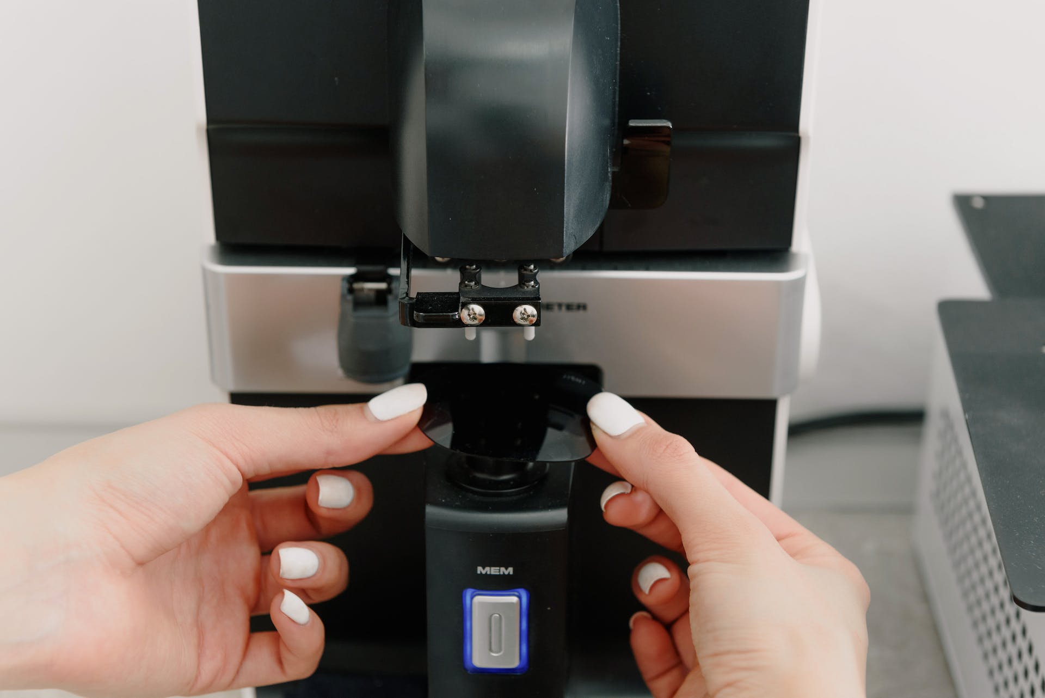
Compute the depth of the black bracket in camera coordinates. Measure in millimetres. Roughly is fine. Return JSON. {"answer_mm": 437}
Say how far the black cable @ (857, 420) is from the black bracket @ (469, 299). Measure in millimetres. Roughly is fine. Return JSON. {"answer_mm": 347}
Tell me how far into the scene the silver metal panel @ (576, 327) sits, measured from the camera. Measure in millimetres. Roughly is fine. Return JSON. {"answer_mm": 511}
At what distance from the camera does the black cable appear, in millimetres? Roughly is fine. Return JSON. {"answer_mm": 729}
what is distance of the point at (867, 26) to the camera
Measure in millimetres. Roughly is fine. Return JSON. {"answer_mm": 655}
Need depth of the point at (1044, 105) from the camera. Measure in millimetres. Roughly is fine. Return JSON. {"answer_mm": 670}
